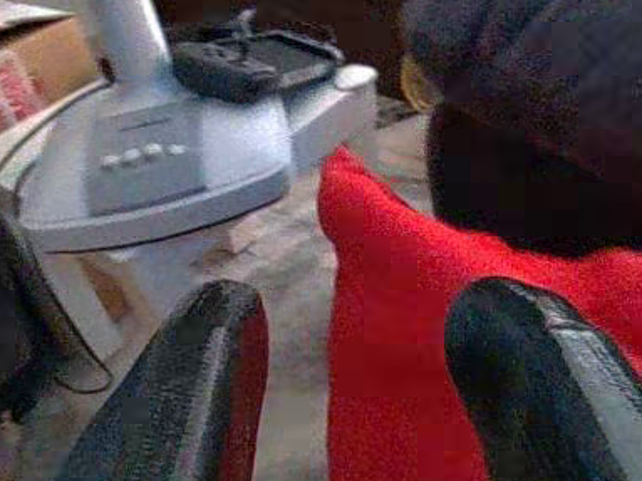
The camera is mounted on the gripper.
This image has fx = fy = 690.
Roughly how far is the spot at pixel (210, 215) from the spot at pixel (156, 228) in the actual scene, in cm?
4.6
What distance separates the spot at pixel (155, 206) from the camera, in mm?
555
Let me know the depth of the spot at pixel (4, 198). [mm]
717
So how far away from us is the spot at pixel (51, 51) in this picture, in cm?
85.4
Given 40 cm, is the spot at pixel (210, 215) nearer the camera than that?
No
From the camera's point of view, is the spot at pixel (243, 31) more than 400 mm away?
Yes
